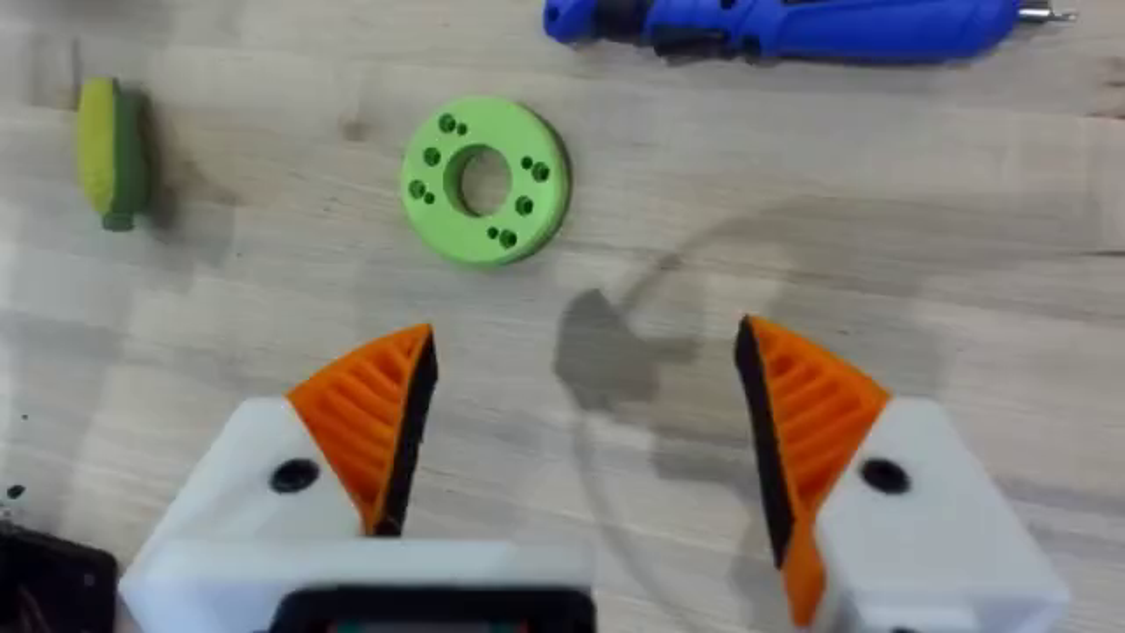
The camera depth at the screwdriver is 11.0 inches.
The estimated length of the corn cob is 3.6 inches.
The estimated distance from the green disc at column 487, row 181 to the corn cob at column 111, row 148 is 8.9 inches.
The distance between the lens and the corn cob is 14.8 inches.
